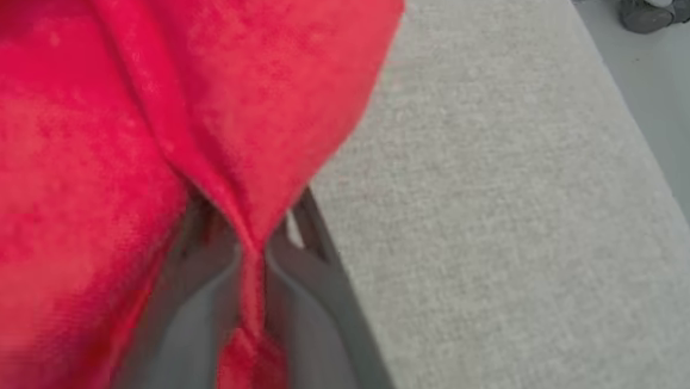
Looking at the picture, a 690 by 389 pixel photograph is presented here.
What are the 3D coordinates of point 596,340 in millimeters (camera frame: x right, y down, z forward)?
(67, 39, 172)

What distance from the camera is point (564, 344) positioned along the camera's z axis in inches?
6.60

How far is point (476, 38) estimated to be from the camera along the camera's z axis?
7.72 inches

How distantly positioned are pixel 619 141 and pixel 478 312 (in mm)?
87

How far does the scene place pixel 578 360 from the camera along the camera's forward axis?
16.8cm

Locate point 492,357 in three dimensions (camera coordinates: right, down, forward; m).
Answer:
(0.036, 0.040, 0.158)

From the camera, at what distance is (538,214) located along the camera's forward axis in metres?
0.180

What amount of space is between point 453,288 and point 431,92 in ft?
0.192

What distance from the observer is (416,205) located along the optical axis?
0.538ft

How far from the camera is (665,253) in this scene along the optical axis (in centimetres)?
19.5

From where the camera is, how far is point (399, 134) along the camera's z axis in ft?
0.557

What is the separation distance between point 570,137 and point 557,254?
42 mm

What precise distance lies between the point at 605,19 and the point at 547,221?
58.7cm

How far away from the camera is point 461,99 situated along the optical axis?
0.603 feet

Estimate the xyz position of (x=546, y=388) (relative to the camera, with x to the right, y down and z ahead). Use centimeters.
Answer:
(5.0, 4.9, 16.1)

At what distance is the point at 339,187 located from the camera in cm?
15.6
